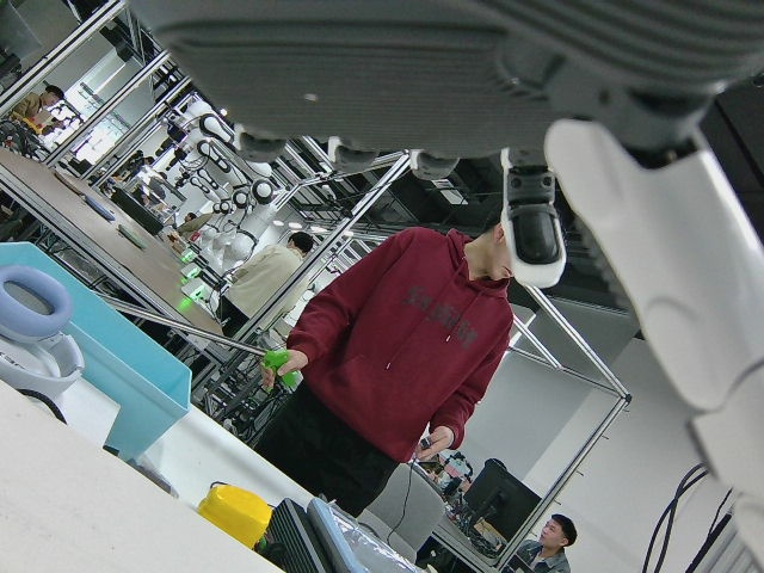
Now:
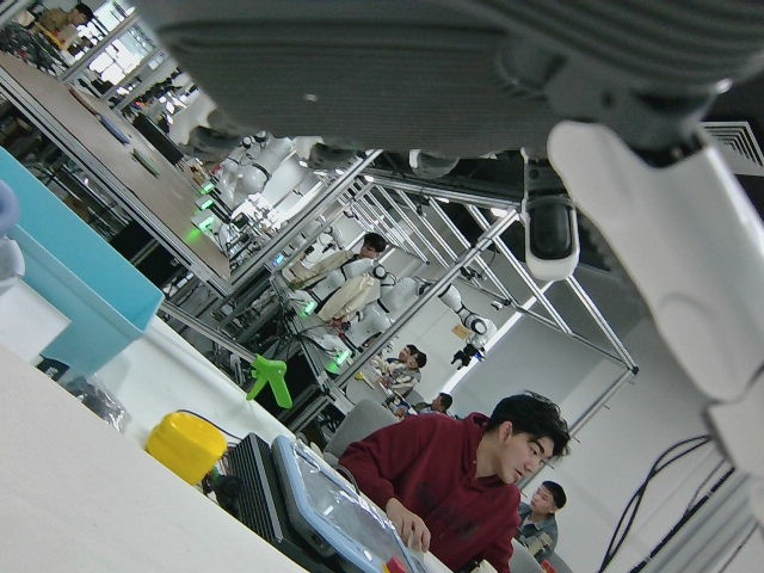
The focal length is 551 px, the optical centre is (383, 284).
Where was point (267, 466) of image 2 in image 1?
[308, 529]
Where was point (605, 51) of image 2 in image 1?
on the gripper
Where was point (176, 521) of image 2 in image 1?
out of view
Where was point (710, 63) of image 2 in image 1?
on the gripper
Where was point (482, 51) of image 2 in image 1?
on the gripper
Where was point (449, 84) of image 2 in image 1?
on the gripper
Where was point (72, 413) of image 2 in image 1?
[151, 495]
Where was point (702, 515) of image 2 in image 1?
[727, 533]
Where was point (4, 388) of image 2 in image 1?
[96, 477]
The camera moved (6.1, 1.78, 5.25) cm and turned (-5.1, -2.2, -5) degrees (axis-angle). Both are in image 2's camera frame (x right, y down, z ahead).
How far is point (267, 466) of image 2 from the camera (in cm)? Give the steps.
In image 1: (308, 529)
Lens distortion: small
Corrected for the turn = (308, 529) rotated by (5.1, 2.2, 5) degrees = (313, 465)
Parallax in x = 313 - 267 = 46 px
Pixels from centre = 313 - 383 = -70 px
Depth = (focal length * move right - pixels from centre * move ahead) / parallax = (551 * 6.1 - (-70) * 5.25) / 46 = (3361.1 - (-367.5)) / 46 = 3728.6 / 46 = 81.1 cm
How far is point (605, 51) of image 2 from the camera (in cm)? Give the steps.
In image 1: it moves with the camera, so can't triangulate
Depth: about 6.9 cm
